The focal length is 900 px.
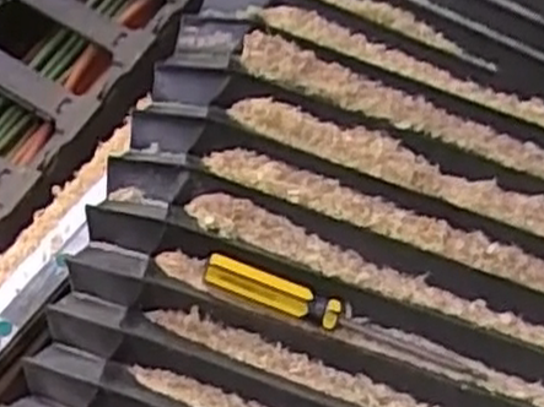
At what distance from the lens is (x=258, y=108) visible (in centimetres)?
62.1

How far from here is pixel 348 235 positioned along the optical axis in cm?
57.6

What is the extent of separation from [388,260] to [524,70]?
20.6 cm

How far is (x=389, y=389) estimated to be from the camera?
0.54m

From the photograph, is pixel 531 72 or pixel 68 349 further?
pixel 531 72

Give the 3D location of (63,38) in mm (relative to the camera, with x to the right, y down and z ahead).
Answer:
(-206, -163, 885)

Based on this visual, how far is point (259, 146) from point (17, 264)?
0.649 ft

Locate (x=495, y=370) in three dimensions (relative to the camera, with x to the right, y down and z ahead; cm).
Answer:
(13.5, 10.2, 54.8)

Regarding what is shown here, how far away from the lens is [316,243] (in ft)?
1.87

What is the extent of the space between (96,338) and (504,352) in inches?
9.77

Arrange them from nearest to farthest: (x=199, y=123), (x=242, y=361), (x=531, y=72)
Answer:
(x=242, y=361), (x=199, y=123), (x=531, y=72)

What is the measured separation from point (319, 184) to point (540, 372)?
0.18 m

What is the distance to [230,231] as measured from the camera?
22.40 inches

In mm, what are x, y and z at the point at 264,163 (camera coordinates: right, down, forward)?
(-5, -26, 593)

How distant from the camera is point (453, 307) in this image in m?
0.57

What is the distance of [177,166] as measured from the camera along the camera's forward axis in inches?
22.80

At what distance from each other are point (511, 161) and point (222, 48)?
221mm

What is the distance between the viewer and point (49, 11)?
86.7cm

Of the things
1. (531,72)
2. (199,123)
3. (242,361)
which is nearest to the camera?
(242,361)

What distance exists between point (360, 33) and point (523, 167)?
162mm

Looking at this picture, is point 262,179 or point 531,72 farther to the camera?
point 531,72

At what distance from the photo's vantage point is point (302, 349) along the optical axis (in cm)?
53.9

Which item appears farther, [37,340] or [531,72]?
[531,72]
